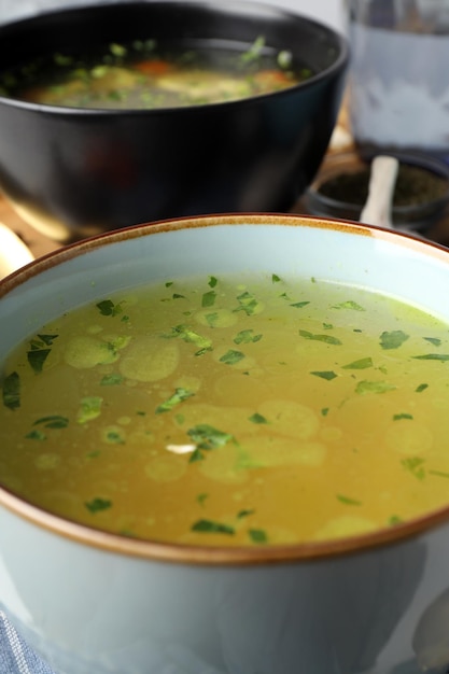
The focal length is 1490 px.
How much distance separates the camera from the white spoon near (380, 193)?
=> 640 mm
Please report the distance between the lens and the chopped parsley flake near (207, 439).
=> 417 mm
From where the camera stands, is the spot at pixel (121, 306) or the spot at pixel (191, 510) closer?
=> the spot at pixel (191, 510)
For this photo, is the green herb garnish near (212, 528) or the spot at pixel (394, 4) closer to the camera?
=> the green herb garnish near (212, 528)
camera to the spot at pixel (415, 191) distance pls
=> 670 mm
